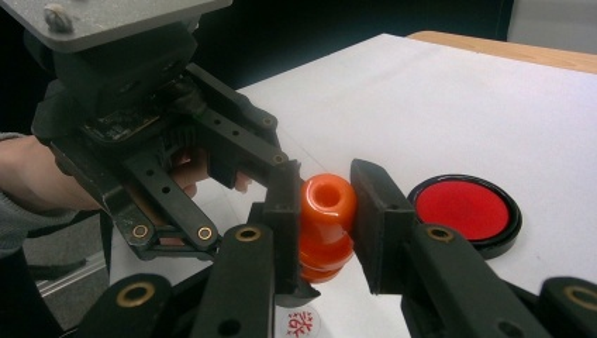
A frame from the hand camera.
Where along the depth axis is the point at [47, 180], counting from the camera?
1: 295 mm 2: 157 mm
2
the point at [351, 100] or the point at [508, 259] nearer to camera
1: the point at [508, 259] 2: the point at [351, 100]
1
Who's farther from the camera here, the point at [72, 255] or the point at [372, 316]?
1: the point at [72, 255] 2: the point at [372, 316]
1
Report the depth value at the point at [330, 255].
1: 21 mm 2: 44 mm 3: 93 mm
3
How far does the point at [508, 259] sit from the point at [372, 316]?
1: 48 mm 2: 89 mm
2
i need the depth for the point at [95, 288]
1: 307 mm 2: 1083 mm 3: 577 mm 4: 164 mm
2
